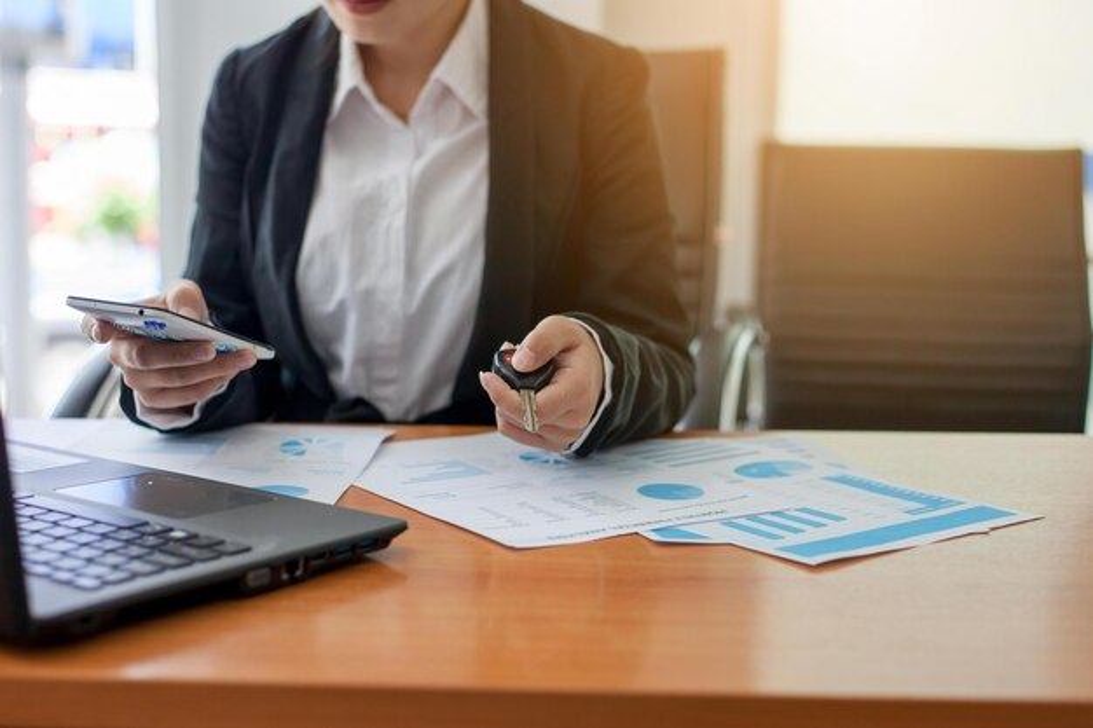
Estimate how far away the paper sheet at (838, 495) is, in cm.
78.0
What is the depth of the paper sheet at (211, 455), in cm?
97.1
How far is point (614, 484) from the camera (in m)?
0.867
